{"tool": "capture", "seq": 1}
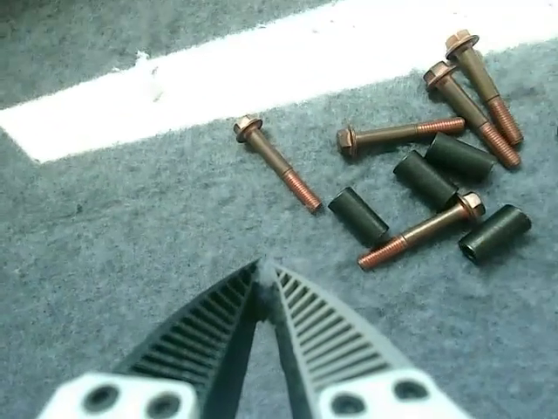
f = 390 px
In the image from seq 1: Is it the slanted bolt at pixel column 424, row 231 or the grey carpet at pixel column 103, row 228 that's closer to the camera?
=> Of the slanted bolt at pixel column 424, row 231 and the grey carpet at pixel column 103, row 228, the one in front from the camera's view is the slanted bolt.
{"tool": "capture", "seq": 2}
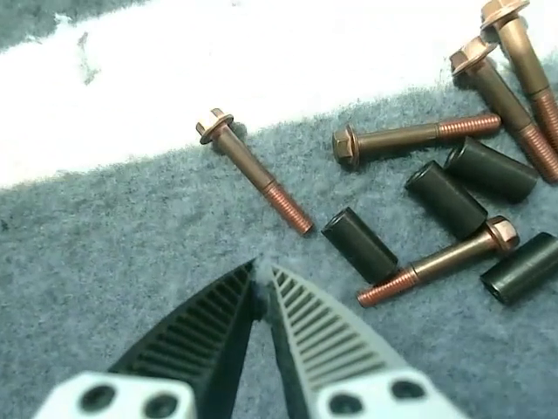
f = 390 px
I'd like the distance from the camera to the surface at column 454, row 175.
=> Relative to the camera, the surface at column 454, row 175 sits at a depth of 17.9 cm.
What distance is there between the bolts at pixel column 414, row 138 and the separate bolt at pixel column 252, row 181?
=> Taking depth into account, the bolts at pixel column 414, row 138 and the separate bolt at pixel column 252, row 181 are 7.8 cm apart.
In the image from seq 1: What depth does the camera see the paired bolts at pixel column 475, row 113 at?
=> Measured from the camera, the paired bolts at pixel column 475, row 113 are 23.1 cm away.
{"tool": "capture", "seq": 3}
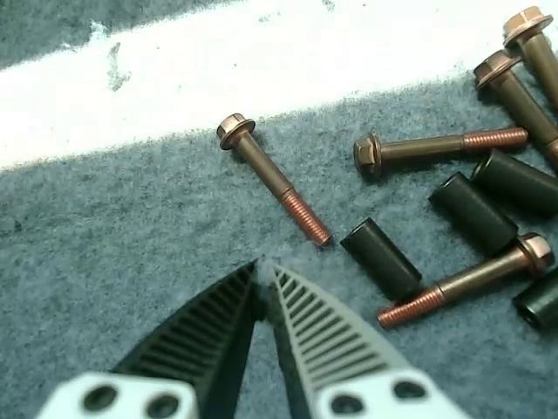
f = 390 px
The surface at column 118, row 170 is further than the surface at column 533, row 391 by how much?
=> Subtracting the depth of the surface at column 533, row 391 from that of the surface at column 118, row 170 gives 4.1 cm.
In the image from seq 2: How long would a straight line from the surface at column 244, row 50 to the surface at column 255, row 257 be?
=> A string stretched from the surface at column 244, row 50 to the surface at column 255, row 257 would measure 10.4 cm.
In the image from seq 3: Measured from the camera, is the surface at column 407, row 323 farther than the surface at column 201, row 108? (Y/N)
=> N.
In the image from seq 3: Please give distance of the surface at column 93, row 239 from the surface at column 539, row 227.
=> The vector from the surface at column 93, row 239 to the surface at column 539, row 227 has a length of 21.3 cm.
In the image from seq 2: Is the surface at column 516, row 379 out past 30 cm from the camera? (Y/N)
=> N.
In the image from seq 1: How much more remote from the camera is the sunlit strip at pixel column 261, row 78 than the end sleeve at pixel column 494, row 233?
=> The difference in camera distance, the sunlit strip at pixel column 261, row 78 minus the end sleeve at pixel column 494, row 233, is 5.4 cm.
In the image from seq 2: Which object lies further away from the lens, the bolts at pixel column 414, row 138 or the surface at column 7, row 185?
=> From the camera's viewpoint, the farther of the bolts at pixel column 414, row 138 and the surface at column 7, row 185 is the surface at column 7, row 185.
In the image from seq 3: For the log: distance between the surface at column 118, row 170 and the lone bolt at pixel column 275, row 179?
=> The surface at column 118, row 170 and the lone bolt at pixel column 275, row 179 are 8.6 cm apart.
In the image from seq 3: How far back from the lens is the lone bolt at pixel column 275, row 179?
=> In camera coordinates, the lone bolt at pixel column 275, row 179 has a depth of 18.5 cm.
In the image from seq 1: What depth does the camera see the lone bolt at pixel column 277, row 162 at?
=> The distance between the camera and the lone bolt at pixel column 277, row 162 comes out to 24.5 cm.
